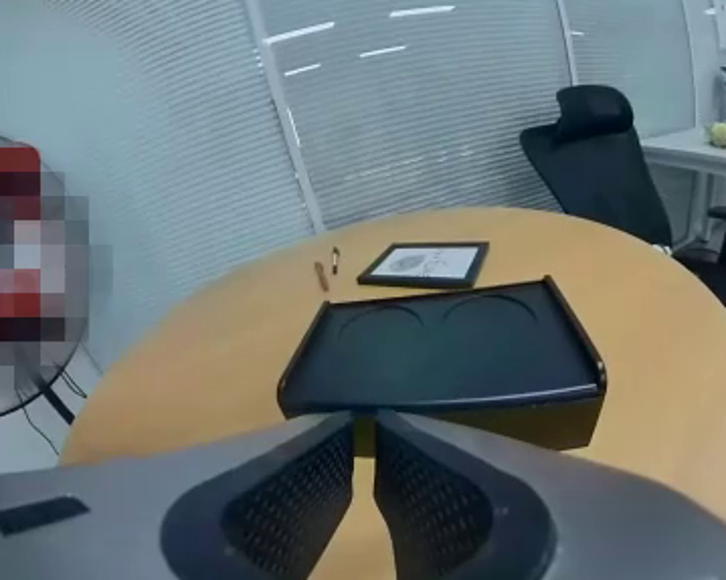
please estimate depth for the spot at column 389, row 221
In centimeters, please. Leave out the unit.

82.3

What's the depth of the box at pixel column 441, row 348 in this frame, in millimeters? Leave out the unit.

251

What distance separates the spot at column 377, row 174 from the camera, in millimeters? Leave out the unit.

937

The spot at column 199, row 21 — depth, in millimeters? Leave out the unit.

628

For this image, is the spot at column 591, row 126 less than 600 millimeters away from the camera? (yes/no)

no

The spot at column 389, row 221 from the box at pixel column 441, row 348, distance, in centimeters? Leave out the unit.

62.0

